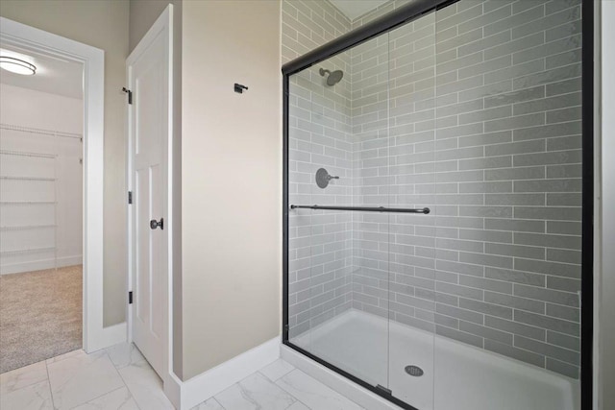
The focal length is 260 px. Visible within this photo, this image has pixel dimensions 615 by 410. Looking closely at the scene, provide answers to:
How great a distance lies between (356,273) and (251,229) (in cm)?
91

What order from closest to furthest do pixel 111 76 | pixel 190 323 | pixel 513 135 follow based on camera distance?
pixel 190 323, pixel 513 135, pixel 111 76

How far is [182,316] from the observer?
137 centimetres

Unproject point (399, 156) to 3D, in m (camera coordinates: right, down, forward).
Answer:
(0.64, -0.33, 1.82)

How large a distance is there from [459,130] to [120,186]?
2.58 metres

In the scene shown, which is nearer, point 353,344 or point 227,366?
point 227,366

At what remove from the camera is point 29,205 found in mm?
3930

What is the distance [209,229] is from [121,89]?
1484 mm

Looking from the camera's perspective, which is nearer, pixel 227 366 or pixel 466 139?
pixel 227 366

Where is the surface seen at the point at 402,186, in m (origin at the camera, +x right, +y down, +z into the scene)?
(0.64, -0.12, 1.79)

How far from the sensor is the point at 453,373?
5.28 feet

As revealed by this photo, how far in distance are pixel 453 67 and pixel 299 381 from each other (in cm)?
235

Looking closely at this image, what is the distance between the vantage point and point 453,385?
151 centimetres

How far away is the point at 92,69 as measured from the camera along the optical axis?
74.6 inches

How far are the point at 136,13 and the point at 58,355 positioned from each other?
2495 millimetres

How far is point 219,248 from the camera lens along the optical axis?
151 cm

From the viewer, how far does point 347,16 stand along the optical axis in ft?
8.51

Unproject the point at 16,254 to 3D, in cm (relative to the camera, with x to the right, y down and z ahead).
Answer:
(-422, 73, 381)

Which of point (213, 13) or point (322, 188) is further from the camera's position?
point (322, 188)

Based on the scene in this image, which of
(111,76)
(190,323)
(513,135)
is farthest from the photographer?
(111,76)

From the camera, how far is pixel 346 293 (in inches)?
81.3

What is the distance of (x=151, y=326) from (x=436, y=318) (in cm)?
199

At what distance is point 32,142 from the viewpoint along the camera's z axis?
12.9 feet
